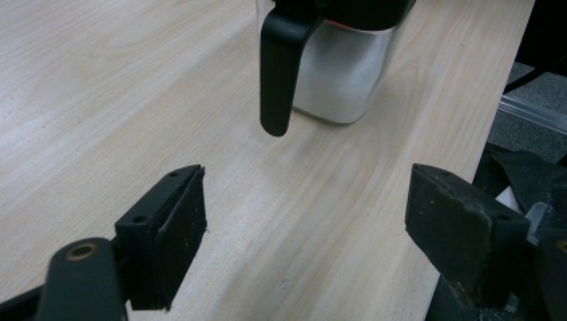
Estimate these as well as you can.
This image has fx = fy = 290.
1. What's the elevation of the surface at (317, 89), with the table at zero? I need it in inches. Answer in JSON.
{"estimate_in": 1.0}
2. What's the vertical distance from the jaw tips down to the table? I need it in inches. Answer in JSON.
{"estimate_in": 1.6}
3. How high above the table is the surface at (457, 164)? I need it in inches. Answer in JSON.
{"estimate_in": 0.0}
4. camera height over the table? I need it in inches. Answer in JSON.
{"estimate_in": 5.5}
